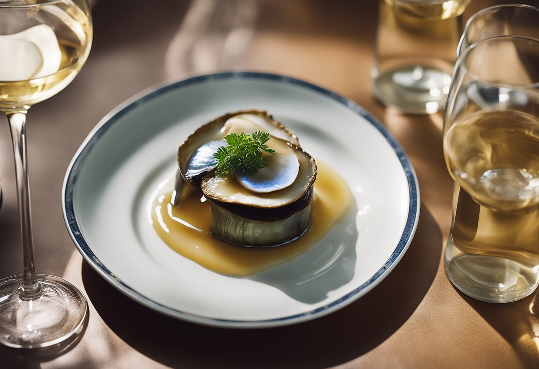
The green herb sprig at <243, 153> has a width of 0.03 metres.
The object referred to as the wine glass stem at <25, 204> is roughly 0.10 metres long.
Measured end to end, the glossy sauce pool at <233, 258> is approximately 0.11 metres.
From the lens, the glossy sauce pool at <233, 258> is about 0.52 metres away.
